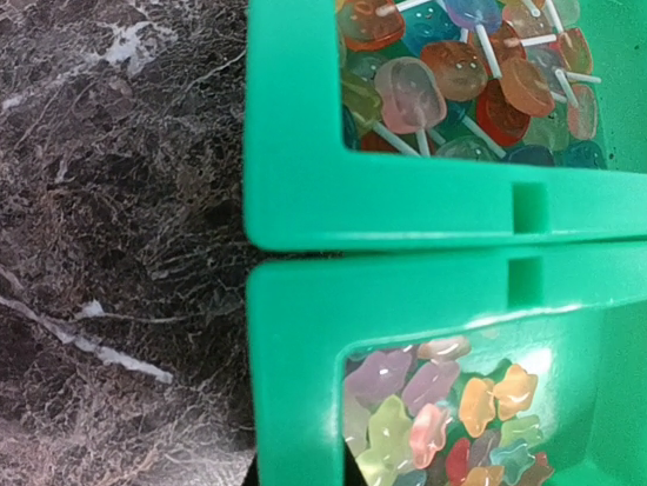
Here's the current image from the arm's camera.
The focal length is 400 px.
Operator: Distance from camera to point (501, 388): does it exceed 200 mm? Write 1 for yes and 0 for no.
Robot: 0
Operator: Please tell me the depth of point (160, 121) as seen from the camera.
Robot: About 152 mm.
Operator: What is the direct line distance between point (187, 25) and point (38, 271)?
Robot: About 125 mm.
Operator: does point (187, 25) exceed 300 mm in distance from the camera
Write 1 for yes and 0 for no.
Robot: 0
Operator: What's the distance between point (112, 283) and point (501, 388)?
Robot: About 151 mm.
